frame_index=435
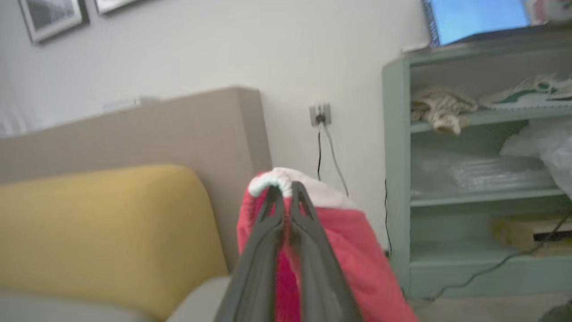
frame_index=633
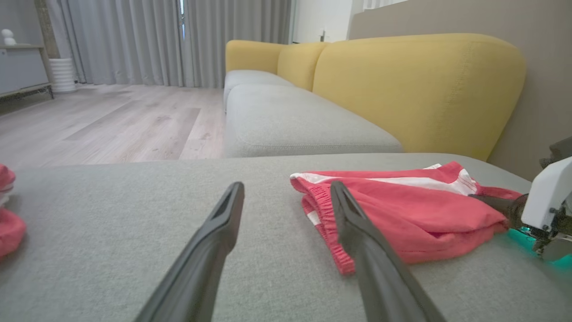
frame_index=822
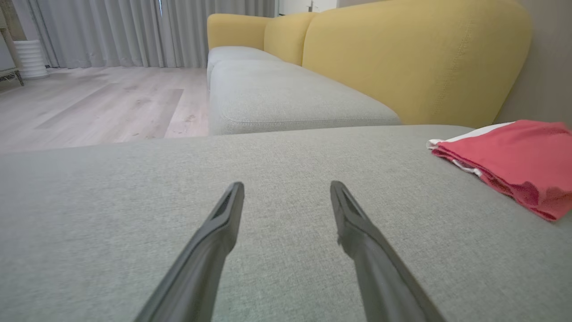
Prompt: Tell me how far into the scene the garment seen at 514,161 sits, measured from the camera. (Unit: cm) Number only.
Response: 25.2

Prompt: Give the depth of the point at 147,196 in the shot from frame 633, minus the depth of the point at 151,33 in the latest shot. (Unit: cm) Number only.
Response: -254.7

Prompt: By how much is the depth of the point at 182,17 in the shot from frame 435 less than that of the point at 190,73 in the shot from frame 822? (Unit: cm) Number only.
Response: 182.3

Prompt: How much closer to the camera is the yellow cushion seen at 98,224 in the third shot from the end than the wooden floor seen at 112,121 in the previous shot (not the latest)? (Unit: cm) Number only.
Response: 105.4

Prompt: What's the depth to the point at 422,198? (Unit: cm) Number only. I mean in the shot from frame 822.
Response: 21.8

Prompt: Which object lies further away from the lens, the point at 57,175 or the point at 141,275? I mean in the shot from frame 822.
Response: point at 57,175

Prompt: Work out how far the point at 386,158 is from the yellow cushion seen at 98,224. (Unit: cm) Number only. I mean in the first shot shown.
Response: 101.5

